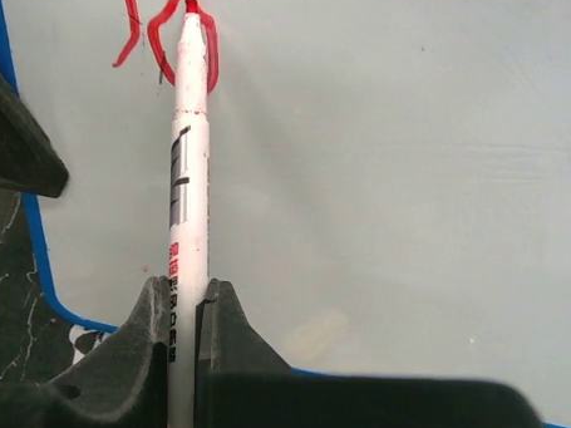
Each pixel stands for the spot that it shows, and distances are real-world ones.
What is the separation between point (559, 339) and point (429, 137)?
107 mm

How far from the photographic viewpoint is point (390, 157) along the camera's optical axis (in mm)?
169

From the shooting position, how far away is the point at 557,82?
0.148 meters

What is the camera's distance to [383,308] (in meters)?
0.218

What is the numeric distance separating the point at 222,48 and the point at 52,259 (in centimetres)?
12.3

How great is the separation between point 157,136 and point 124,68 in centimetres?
2.5

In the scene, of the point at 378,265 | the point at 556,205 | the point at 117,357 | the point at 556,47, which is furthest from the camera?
the point at 378,265

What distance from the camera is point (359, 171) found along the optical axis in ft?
0.572

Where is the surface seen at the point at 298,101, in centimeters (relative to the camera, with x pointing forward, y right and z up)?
(16.0, 0.3, 3.3)

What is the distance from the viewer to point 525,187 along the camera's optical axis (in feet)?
0.561

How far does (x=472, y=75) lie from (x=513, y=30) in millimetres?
14

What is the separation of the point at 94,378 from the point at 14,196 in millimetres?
244

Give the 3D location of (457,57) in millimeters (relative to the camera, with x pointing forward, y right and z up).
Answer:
(146, 43, 40)

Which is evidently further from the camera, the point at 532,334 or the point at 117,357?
the point at 532,334

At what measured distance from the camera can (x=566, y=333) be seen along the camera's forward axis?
21.3 cm

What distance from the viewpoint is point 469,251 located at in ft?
0.627

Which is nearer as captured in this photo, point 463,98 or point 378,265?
point 463,98

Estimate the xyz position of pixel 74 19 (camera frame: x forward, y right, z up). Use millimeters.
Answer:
(150, -60, 55)

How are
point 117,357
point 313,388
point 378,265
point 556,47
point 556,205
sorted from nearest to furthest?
point 313,388, point 117,357, point 556,47, point 556,205, point 378,265

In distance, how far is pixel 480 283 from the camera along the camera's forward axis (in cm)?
20.1

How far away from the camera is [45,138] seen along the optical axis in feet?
0.578

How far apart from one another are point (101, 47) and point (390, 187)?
0.098 metres

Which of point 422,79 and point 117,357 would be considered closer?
point 117,357
